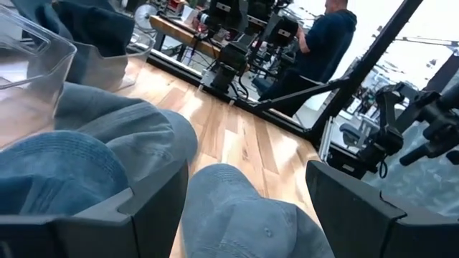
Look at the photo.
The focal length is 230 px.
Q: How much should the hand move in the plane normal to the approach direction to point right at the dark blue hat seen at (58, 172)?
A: Left by 0.167 meters and down by 0.051 meters.
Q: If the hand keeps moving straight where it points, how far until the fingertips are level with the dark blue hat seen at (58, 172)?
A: Approx. 0.086 meters.
